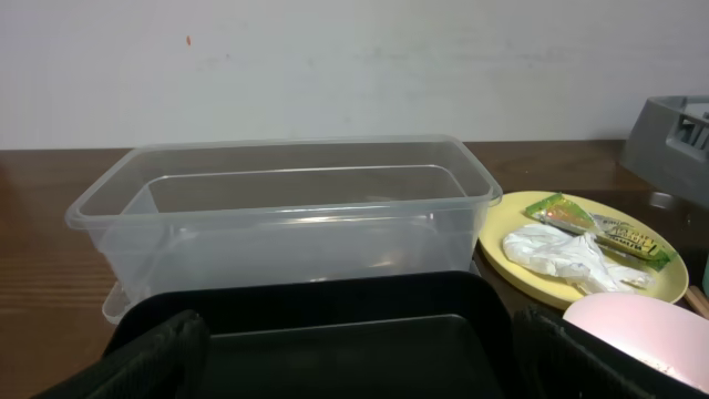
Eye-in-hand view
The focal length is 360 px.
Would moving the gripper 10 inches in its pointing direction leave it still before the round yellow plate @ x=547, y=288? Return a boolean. false
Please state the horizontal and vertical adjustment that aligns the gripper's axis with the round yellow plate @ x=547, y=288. 6.8 inches right and 5.6 inches down
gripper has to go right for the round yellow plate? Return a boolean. true
